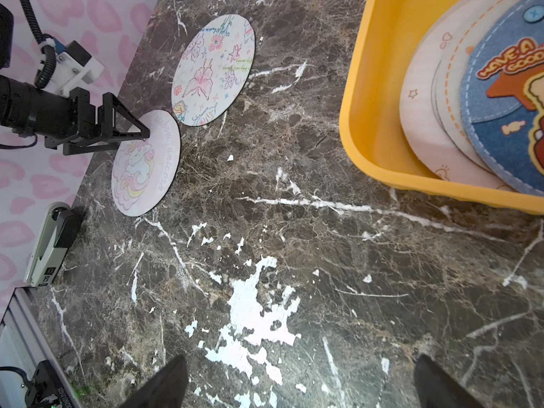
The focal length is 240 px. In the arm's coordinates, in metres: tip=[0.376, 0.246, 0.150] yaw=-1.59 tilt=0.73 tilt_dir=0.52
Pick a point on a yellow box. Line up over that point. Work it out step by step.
Yellow box: at (398, 20)
Where the gripper would land: (367, 288)
Offset right in the picture ≈ 0.038 m
Offset up in the picture ≈ 0.250 m
Picture right, in the arm's axes = (cos(yaw), sin(yaw)) = (cos(-1.59), sin(-1.59)) = (-0.019, -1.000)
Picture up, in the arm's axes = (-sin(yaw), cos(yaw)) = (1.000, -0.019)
Move = offset right * picture right + offset up * picture up = 0.038 * (-0.019, -1.000) + 0.250 * (1.000, -0.019) = (0.249, -0.043) m
New position = tip + move = (0.376, 0.246) + (0.249, -0.043) = (0.625, 0.203) m
Distance to move = sqrt(0.249^2 + (-0.043)^2) = 0.253 m
Lined up before moving (within 0.02 m)? 0.253 >= 0.02, so no
